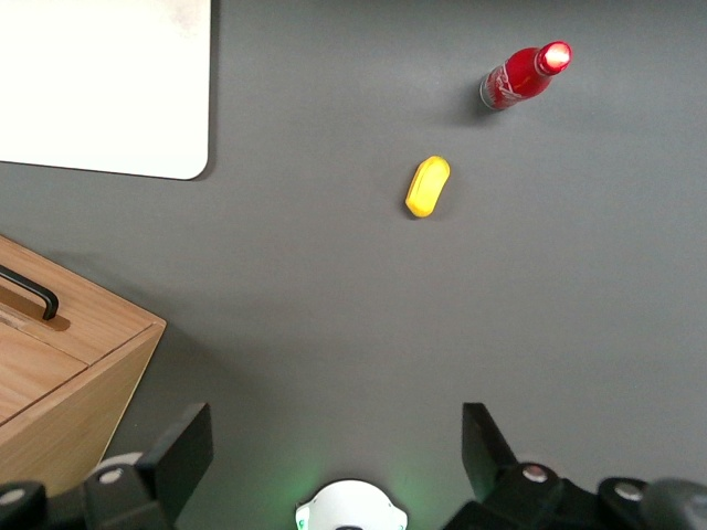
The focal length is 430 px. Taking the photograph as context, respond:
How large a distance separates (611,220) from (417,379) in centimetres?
37.0

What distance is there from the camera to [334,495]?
2.258 feet

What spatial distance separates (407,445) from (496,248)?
1.149ft

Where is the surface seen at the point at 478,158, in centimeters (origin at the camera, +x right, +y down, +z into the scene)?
(16.7, -14.9, 58.9)

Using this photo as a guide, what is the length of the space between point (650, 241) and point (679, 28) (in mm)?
281

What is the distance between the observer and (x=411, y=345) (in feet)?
2.145

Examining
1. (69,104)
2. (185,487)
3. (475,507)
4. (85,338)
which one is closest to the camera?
(475,507)

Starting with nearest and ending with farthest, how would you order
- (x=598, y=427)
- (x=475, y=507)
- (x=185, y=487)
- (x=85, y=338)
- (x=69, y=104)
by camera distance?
(x=475, y=507) < (x=185, y=487) < (x=85, y=338) < (x=69, y=104) < (x=598, y=427)

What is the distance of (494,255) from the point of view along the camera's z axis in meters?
0.621

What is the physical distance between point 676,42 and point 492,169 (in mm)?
282

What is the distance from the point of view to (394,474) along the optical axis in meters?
0.708

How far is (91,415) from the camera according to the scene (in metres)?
0.532

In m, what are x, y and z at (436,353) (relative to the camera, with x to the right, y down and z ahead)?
(0.121, 0.136, 0.657)

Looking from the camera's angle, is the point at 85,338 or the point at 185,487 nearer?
the point at 185,487

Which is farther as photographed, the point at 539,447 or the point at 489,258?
the point at 539,447

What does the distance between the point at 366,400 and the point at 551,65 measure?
1.701 ft

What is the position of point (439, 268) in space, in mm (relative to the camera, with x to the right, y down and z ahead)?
(118, 5, 626)

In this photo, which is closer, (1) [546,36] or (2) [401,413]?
(1) [546,36]

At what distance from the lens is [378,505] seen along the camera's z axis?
0.689m

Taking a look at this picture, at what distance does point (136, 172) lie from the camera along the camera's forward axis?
1.951ft

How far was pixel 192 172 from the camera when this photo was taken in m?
0.593

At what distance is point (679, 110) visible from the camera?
0.572m

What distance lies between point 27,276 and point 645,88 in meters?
0.868
